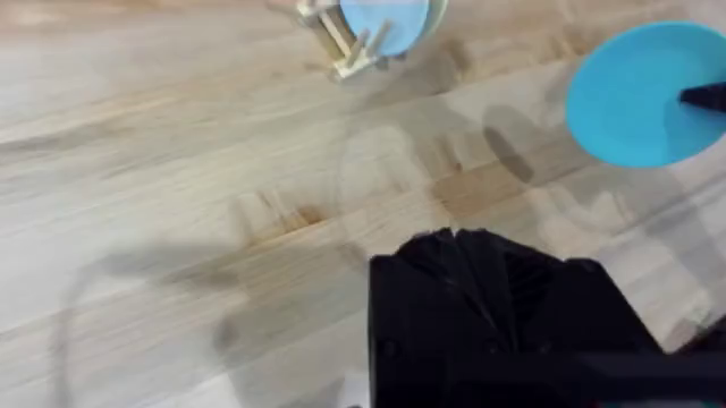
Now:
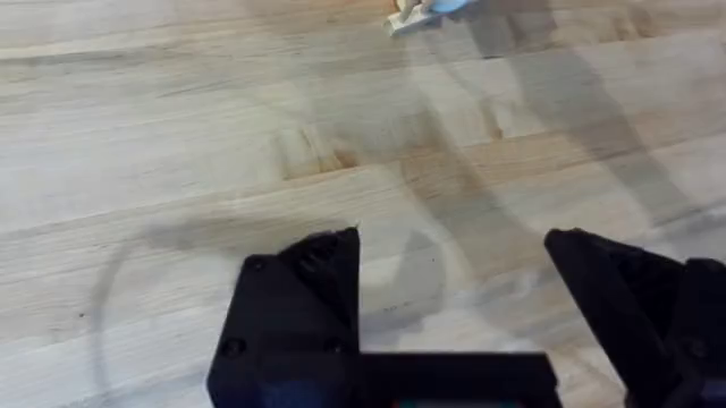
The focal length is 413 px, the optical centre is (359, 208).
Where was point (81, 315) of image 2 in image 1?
out of view
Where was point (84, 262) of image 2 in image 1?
[38, 371]
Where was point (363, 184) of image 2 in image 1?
[330, 237]
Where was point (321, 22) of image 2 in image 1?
[267, 77]
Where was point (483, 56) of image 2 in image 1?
[433, 91]
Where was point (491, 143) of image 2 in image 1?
[452, 177]
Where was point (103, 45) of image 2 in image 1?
[34, 131]
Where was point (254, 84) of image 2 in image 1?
[205, 150]
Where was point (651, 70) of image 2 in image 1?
hidden
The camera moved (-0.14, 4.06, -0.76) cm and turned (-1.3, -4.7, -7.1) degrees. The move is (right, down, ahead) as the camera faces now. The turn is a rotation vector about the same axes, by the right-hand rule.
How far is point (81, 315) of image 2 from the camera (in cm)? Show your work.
Same point in image 1: out of view, so can't triangulate
Depth ≈ 32.5 cm
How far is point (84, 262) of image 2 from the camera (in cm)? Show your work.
Same point in image 1: (38, 371)
Lens distortion: small
Corrected for the turn = (38, 371) rotated by (1.3, 4.7, 7.1) degrees = (76, 315)
Disparity in y = 315 - 262 = 53 px
Pixels from centre = 315 - 208 = 107 px
Depth = (focal length × move down - pixels from centre × move ahead) / disparity = (413 × 4.06 - 107 × (-0.76)) / 53 = (1676.78 - (-81.32)) / 53 = 1758.1 / 53 = 33.2 cm
